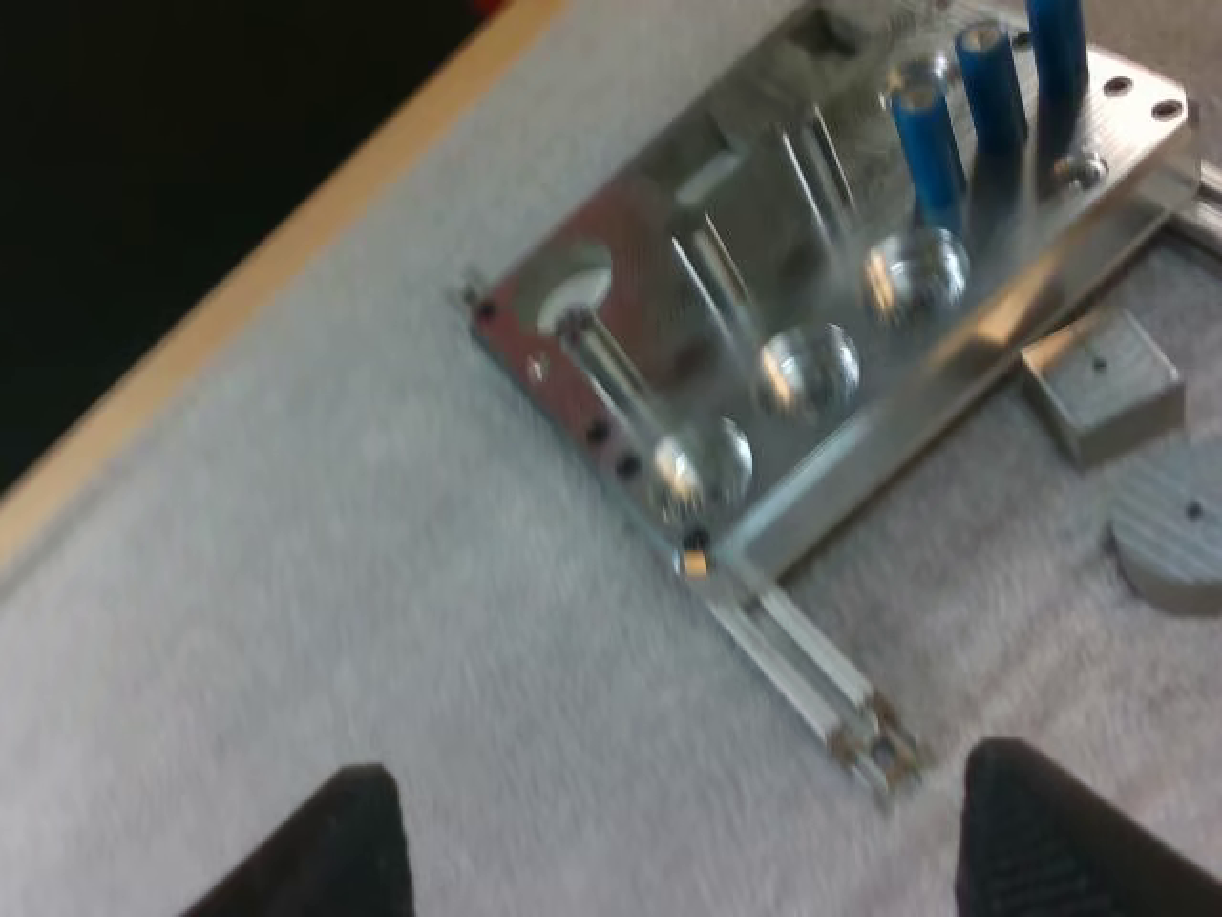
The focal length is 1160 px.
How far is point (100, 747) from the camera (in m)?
0.56
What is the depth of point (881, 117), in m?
0.46
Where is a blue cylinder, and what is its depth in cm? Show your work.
Pixel: (986, 56)
Endpoints: (966, 94), (1018, 82)
Span in pixels = √((1018 − 966)² + (94 − 82)²) = 53 px
True span ≈ 1.8 cm
Distance = focal length × true span ÷ span in pixels = 1160 × 1.8 ÷ 53 = 39.4 cm
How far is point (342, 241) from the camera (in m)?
0.67
